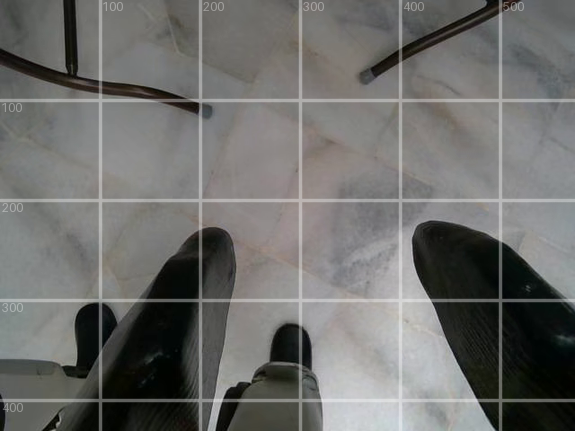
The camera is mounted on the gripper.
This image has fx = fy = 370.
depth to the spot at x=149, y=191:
68.4cm
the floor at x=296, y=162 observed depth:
69.6cm
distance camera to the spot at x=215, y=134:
70.7cm
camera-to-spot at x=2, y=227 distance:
67.2cm
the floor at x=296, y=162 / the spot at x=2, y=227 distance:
56.3cm
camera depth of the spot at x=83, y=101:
72.3cm
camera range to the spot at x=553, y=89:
73.1cm
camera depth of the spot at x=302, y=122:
71.3cm
